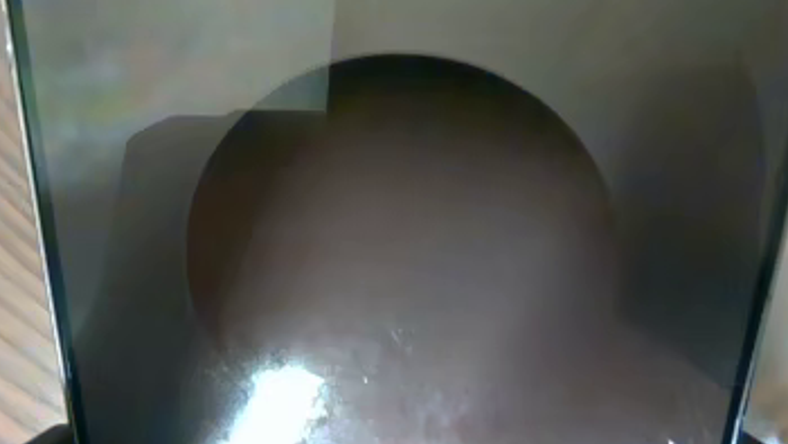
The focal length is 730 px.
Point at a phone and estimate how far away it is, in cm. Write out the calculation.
Pixel: (419, 34)
Edge pixels: (39, 210), (784, 210)
Size in pixels = 784 - 39 = 745 px
Real size ~ 8.0 cm
Depth = focal length * real size / size in pixels = 730 * 8.0 / 745 = 7.8 cm
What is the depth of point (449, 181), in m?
0.08
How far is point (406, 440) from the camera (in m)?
0.09
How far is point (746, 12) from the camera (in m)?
0.07
